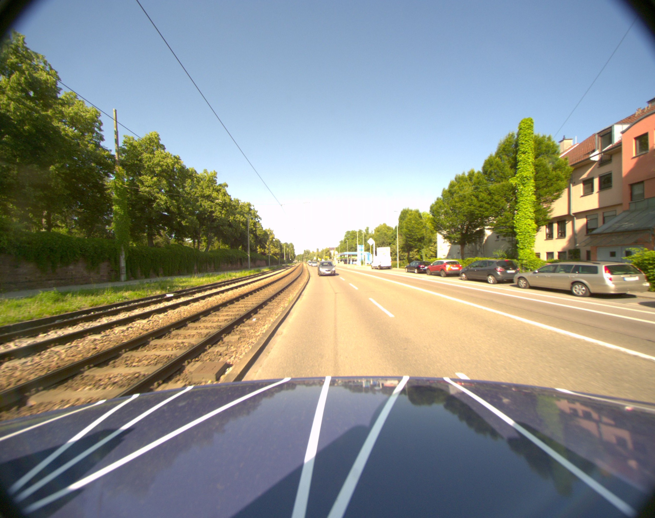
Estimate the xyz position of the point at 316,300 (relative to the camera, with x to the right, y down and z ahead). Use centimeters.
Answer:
(-50, 165, 966)

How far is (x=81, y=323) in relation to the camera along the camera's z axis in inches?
252

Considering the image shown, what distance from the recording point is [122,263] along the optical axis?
1659cm

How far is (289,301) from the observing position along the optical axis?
9.49m

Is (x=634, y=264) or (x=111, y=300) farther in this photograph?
(x=634, y=264)

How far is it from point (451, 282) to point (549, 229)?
12.4 meters

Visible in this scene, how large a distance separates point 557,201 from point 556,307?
1773 cm

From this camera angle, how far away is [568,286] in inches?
404

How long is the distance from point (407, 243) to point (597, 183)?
24.2 metres

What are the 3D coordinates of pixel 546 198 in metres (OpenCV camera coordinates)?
(15.68, -4.53, 16.53)

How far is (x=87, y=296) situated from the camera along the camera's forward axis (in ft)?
30.4

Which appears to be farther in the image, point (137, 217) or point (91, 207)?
point (137, 217)

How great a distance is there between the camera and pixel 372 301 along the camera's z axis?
922 cm

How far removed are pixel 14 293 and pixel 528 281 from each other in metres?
26.1

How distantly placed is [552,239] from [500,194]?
325 inches

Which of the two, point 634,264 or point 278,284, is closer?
point 634,264

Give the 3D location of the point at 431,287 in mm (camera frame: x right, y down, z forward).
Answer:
(6044, 1532, 13484)

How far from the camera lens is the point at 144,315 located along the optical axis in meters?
7.95

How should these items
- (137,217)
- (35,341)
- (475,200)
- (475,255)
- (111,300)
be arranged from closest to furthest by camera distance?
1. (35,341)
2. (111,300)
3. (475,200)
4. (137,217)
5. (475,255)

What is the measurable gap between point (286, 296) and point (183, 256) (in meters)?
18.1

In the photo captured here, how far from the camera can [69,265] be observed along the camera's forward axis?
44.8ft

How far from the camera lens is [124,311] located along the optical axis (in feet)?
25.5

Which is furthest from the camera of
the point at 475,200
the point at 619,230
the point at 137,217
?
the point at 137,217
